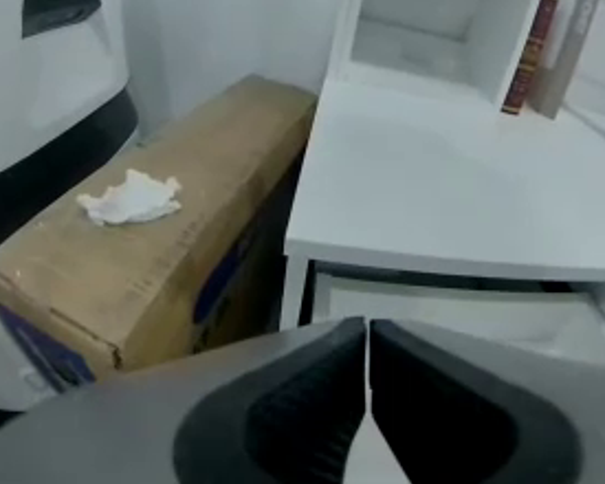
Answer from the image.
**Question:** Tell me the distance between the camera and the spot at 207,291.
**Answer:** roughly 14 inches

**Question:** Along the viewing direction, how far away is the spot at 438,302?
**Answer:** roughly 13 inches

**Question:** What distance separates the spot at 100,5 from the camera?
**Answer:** roughly 16 inches

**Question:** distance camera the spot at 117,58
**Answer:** roughly 20 inches

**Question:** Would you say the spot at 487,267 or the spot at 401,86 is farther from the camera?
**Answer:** the spot at 401,86

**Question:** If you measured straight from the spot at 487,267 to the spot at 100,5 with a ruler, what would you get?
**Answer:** roughly 25 inches

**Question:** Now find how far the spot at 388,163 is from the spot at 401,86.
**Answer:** roughly 11 inches

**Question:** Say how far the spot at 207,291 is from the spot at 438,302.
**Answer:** roughly 10 inches

